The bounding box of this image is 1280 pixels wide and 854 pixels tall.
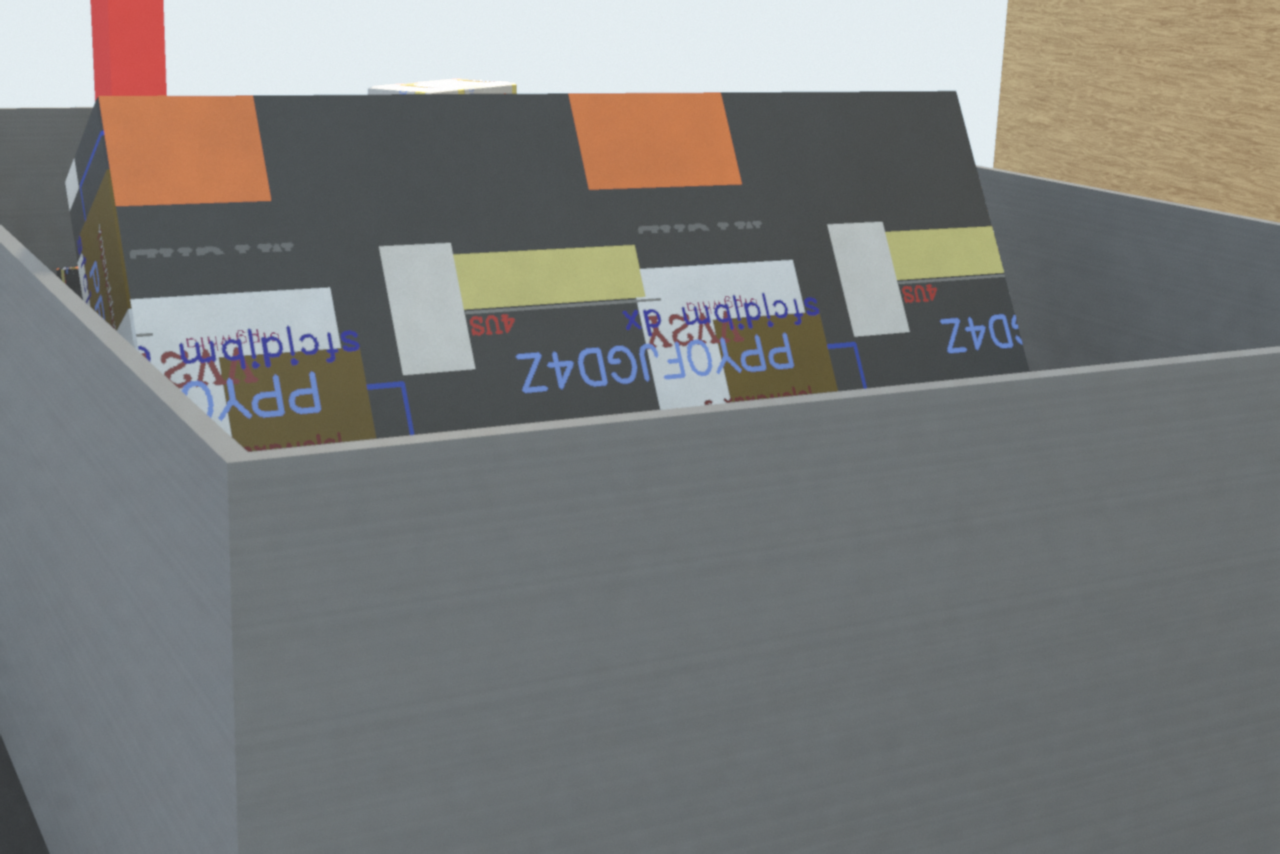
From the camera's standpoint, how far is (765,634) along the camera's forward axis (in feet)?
1.114

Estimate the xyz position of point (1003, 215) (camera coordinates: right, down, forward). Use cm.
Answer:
(14.7, -8.6, 70.8)

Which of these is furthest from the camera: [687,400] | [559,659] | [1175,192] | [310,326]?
[1175,192]

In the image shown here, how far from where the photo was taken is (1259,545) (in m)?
0.402

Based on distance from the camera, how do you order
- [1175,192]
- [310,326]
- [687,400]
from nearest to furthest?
1. [310,326]
2. [687,400]
3. [1175,192]

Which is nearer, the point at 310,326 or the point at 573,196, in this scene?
the point at 310,326

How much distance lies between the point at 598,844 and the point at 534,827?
0.049ft

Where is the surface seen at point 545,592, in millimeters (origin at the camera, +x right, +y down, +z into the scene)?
(-17, 30, 313)

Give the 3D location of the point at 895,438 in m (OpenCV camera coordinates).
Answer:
(0.050, 0.002, 0.343)

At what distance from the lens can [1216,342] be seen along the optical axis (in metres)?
0.614

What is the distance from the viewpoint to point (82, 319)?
37.8cm

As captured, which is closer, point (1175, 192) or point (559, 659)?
point (559, 659)

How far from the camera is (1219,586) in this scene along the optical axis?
399 mm

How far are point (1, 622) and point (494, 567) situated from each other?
28.8 centimetres

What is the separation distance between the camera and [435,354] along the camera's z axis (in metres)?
0.515

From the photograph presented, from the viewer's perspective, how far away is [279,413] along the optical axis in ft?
1.606

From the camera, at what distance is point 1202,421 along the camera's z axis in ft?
1.255

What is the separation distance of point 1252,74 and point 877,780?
4.429 metres

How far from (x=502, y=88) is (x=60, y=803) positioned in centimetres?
59.9

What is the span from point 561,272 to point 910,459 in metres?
0.217

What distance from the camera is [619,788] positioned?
332 mm
